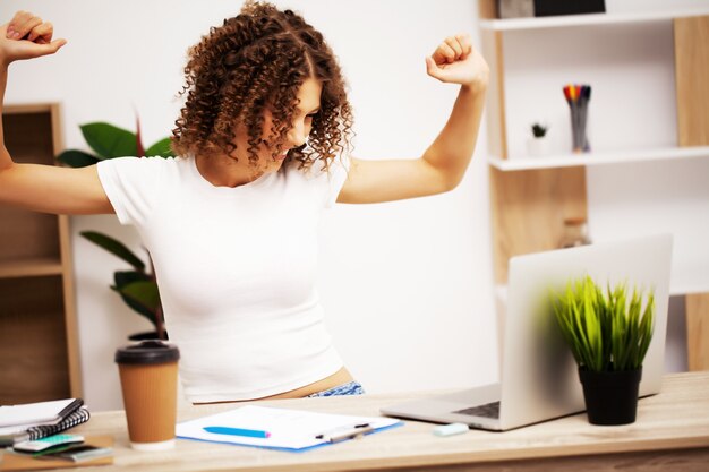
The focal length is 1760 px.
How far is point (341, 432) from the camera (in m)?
2.418
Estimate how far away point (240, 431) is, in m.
2.447
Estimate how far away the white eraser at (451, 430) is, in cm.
242.3
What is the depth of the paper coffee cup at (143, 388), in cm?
235.4
